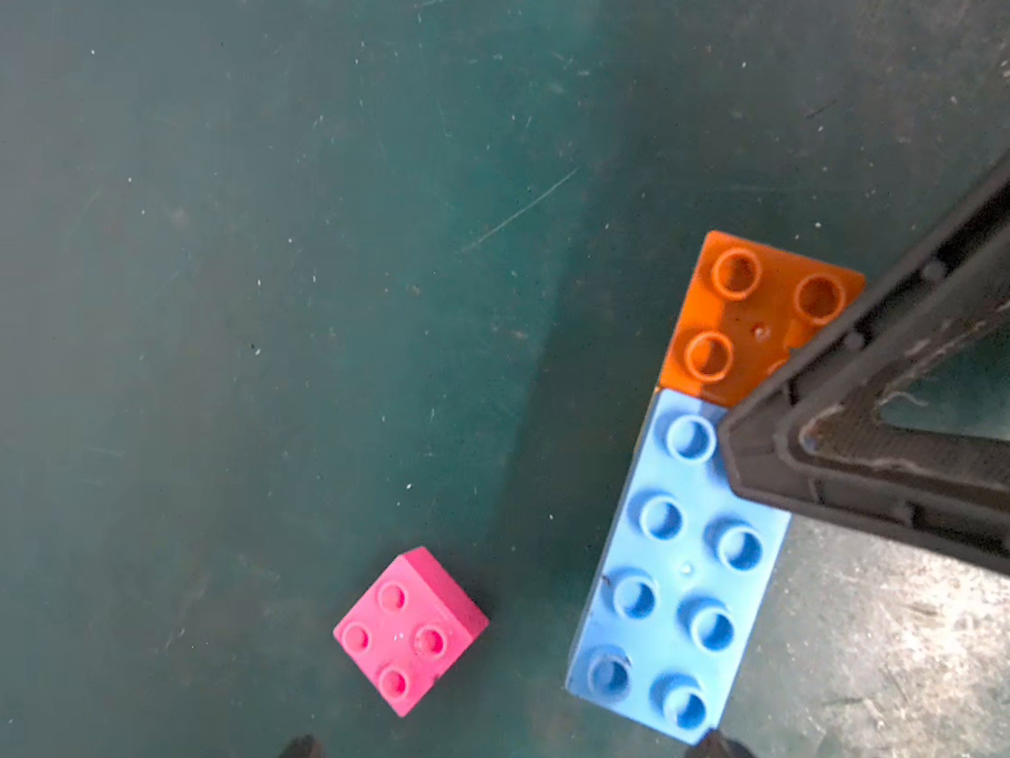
The actual distance between the blue brick at x=680, y=590 and the loose pink brick at x=410, y=630 is close to 0.084 meters.
